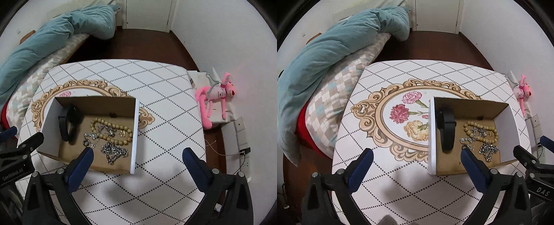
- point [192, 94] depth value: 28.3 centimeters
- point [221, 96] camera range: 54.1 centimeters
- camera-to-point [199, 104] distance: 55.9 centimeters
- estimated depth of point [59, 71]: 30.8 centimeters
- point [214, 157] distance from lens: 61.4 centimeters
